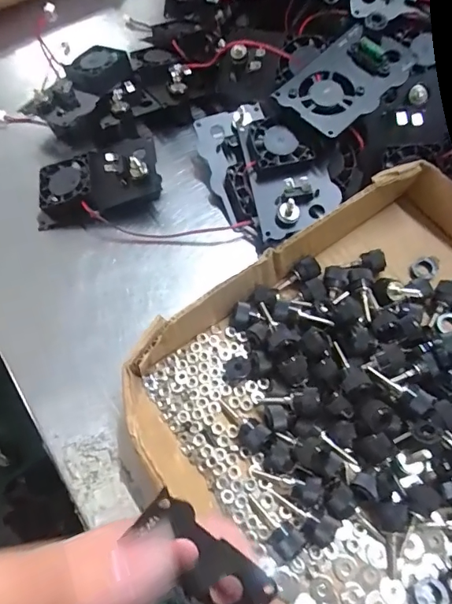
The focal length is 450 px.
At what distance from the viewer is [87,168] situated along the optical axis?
316mm

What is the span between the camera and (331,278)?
0.918ft

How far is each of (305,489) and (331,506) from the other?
0.050ft

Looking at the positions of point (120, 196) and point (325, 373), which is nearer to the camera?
point (325, 373)

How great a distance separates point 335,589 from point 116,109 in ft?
1.097

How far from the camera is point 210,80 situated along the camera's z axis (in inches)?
13.74

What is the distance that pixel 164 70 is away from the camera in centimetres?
35.9

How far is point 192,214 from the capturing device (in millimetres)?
323

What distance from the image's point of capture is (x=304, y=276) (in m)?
0.283

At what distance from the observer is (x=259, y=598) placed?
0.154 meters

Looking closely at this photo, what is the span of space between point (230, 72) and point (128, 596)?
0.336 m

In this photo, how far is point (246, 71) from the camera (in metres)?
0.335

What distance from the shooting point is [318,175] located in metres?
0.309

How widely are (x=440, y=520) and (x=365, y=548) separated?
0.041m

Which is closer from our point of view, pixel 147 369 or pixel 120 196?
pixel 147 369

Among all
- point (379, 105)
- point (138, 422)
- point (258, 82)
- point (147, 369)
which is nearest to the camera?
point (138, 422)

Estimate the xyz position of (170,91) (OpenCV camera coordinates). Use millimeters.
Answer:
(-42, -161, 345)

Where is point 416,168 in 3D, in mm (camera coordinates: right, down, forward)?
(118, -83, 279)

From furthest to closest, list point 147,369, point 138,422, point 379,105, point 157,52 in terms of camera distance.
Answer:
point 157,52
point 379,105
point 147,369
point 138,422

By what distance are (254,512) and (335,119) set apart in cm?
24.0

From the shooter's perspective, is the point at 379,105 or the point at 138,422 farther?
the point at 379,105

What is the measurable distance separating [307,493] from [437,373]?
0.097 meters

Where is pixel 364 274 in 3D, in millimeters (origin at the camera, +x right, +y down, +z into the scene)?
(85, -17, 276)
